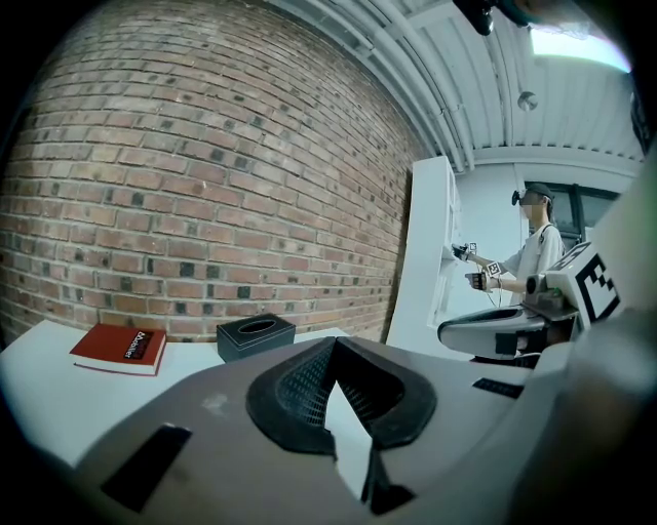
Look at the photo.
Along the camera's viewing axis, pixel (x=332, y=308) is 28 inches out.
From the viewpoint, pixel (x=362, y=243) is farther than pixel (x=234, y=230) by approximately 15 inches.
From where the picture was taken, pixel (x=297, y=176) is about 20 inches away.
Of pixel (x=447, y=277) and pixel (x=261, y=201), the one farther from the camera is pixel (x=447, y=277).
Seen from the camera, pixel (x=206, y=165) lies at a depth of 13 inches.
